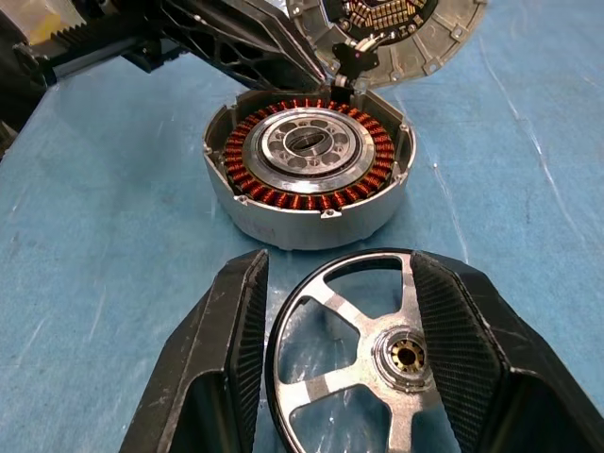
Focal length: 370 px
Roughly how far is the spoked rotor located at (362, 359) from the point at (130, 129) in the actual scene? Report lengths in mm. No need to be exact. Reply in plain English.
About 182 mm.
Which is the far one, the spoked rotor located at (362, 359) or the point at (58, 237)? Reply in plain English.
Looks like the point at (58, 237).
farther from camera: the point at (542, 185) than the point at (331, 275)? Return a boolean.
true
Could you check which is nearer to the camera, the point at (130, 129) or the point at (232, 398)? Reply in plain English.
Should be the point at (232, 398).
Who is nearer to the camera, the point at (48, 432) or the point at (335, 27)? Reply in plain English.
The point at (48, 432) sits closer.
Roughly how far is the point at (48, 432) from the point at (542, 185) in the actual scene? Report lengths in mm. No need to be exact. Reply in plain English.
They're about 236 mm apart.
